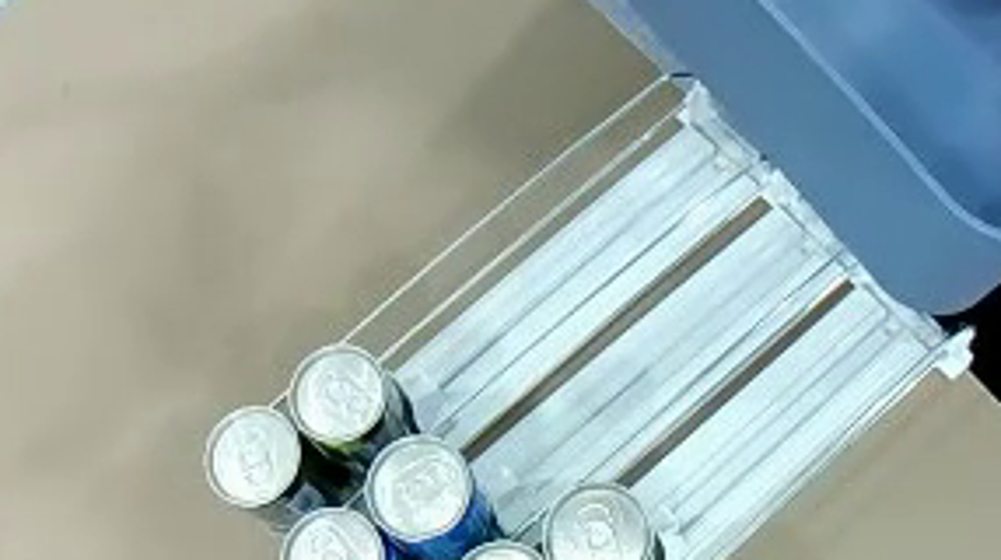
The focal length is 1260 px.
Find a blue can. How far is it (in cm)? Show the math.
Position in the image: (421, 488)
Opposite edges: (389, 533), (468, 469)
Size in pixels = √((468 - 389)² + (533 - 469)²) = 102 px
Physical size ≈ 4.9 cm
Depth = focal length × physical size / size in pixels = 1260 × 4.9 / 102 = 60.5 cm
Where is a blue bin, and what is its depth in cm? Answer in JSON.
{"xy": [957, 120], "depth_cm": 53.3}
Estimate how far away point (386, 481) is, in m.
0.591
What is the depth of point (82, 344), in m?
0.768
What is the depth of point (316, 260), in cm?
78.2
